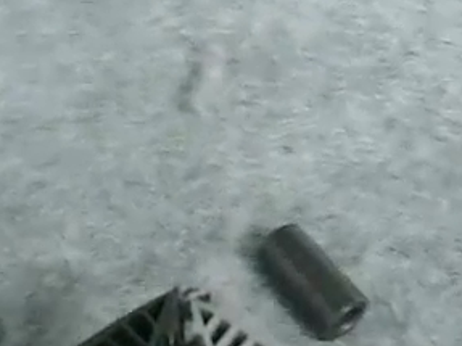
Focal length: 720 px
the sleeve tip-to-tip length (meters) ... 0.04
true width of the sleeve (meters) ... 0.02
the sleeve camera range (meters) ... 0.21
